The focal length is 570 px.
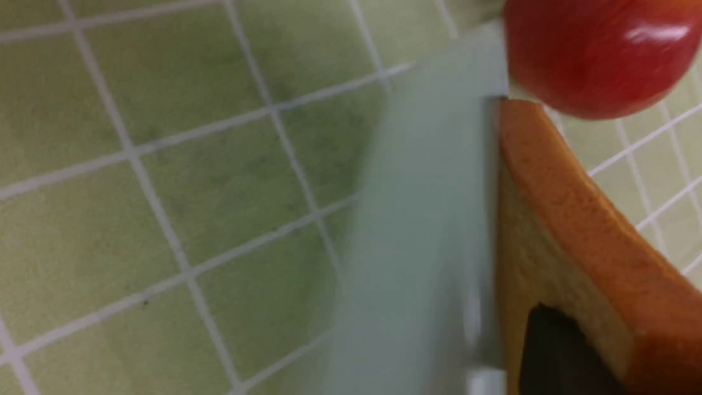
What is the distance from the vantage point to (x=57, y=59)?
0.169 meters

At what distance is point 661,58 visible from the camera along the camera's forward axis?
0.222m

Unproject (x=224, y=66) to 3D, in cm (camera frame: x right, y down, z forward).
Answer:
(-4.3, -4.4, 19.6)

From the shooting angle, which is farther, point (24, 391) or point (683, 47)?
point (683, 47)

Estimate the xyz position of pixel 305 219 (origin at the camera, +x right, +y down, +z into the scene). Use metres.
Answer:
(-0.016, 0.008, 0.205)

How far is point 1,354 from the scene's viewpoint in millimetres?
148

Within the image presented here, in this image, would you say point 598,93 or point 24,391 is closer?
point 24,391

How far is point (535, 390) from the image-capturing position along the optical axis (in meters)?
0.100

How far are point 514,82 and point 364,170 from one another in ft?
0.261

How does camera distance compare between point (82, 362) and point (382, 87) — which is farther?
point (382, 87)

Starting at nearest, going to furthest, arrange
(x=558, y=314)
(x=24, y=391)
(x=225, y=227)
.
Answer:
(x=558, y=314) < (x=24, y=391) < (x=225, y=227)

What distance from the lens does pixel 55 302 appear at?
15.7 cm

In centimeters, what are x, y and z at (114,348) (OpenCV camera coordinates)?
(-6.6, 4.3, 16.3)

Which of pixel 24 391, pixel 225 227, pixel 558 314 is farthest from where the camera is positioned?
pixel 225 227

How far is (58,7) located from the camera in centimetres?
17.0

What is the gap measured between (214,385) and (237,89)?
0.318ft

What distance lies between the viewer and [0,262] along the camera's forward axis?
15.2 cm

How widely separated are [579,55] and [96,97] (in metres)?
0.172

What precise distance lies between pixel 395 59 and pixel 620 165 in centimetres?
15.3

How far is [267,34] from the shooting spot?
0.205 meters

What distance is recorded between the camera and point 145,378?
16.7cm

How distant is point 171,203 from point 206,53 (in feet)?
0.170
